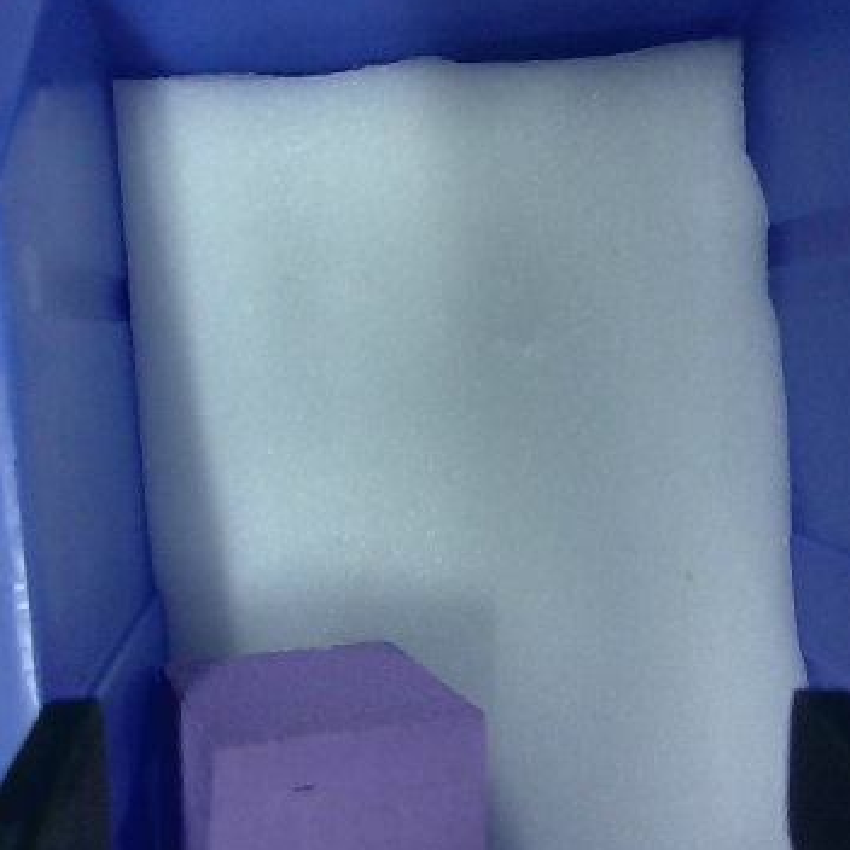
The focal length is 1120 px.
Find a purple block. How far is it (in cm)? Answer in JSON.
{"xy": [327, 778], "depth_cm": 23.0}
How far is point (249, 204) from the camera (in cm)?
29.9
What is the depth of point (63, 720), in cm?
13.2
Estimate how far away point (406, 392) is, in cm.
29.9
